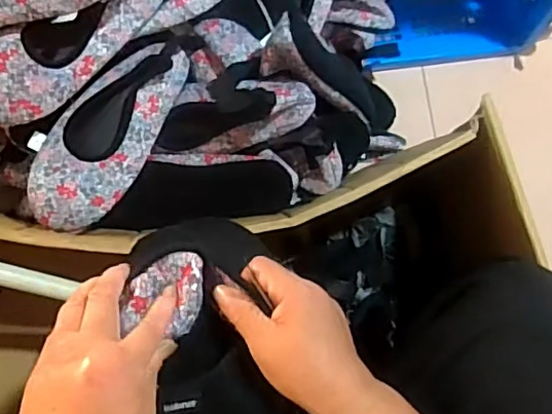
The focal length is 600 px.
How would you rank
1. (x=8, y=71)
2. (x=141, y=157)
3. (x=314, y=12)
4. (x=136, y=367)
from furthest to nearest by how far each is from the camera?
(x=314, y=12) → (x=141, y=157) → (x=8, y=71) → (x=136, y=367)

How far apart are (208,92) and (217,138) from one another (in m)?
0.06

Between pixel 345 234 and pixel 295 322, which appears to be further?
pixel 345 234

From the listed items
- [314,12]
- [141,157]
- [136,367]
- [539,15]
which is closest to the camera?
[136,367]

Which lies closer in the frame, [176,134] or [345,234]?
[176,134]

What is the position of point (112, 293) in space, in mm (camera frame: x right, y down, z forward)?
(-113, 59, 406)

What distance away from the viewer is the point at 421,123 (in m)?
1.04

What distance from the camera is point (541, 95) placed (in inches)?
52.81

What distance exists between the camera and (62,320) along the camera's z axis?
40.0 centimetres

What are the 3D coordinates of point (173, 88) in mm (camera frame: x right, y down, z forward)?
(-123, -140, 711)

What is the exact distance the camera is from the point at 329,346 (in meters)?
0.40

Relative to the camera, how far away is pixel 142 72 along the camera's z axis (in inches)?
26.69

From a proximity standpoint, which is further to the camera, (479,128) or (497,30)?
(497,30)

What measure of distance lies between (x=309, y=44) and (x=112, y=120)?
0.825 feet

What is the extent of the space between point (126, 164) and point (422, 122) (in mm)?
564

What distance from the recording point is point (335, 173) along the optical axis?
72.6cm

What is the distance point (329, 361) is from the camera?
39.1 cm

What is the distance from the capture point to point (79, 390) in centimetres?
35.5

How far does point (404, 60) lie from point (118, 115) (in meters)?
0.58

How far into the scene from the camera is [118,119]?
2.240ft

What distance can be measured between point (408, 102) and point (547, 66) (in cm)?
45.3

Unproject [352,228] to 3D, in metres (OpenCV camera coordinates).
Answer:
(0.108, 0.031, 0.862)

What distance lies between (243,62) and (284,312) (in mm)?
403
